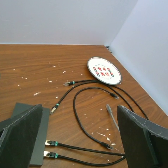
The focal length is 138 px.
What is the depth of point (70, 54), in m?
0.711
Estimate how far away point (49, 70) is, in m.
0.572
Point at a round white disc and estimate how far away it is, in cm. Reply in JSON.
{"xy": [103, 71], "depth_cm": 72.8}
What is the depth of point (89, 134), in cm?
45.3
